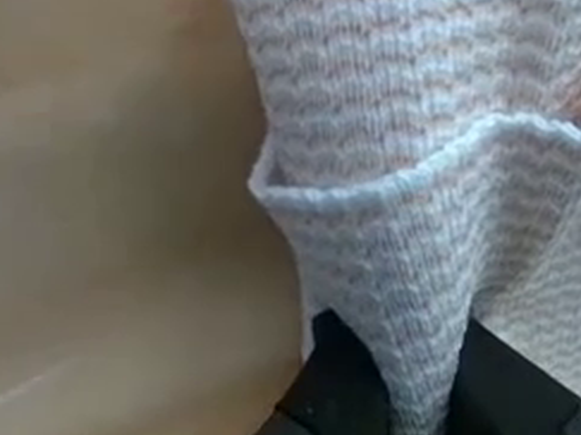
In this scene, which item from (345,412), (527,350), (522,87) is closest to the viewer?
(345,412)

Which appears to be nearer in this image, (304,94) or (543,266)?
(304,94)

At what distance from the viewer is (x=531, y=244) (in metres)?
0.10

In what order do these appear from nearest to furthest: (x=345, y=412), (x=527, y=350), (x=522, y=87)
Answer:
(x=345, y=412), (x=522, y=87), (x=527, y=350)

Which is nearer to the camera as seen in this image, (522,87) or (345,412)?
(345,412)

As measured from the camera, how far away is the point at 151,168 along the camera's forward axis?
0.10 metres

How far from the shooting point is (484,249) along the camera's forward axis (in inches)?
3.90

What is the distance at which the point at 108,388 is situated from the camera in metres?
0.12

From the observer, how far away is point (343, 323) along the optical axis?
0.09m

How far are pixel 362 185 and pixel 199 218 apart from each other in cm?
3.2

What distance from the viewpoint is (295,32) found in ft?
0.27

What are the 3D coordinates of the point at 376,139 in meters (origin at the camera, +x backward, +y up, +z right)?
(-0.086, 0.009, 0.010)

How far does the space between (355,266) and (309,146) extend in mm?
14

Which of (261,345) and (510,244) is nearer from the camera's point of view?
(510,244)

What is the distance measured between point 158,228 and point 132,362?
0.075 ft

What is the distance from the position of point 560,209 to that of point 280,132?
0.04 metres

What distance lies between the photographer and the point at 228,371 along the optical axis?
0.13 m

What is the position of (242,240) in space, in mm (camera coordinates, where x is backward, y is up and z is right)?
(-115, -3, -7)

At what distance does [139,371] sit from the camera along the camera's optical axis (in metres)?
0.12

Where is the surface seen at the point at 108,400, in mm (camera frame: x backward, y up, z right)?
(-119, -28, -27)

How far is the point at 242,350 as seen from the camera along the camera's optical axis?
0.12 meters

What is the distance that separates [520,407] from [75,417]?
0.07 meters
